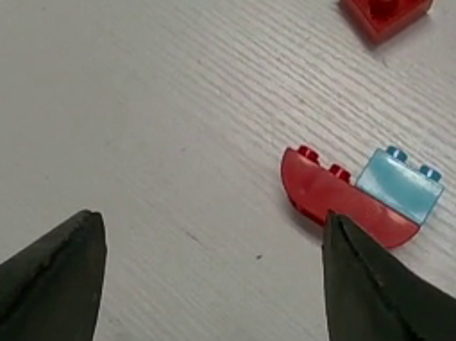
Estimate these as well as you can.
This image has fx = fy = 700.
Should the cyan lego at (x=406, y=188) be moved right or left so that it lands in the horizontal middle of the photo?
Left.
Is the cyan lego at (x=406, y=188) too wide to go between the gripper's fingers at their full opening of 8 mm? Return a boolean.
True
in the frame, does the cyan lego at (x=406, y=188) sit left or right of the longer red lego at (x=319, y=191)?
Right.
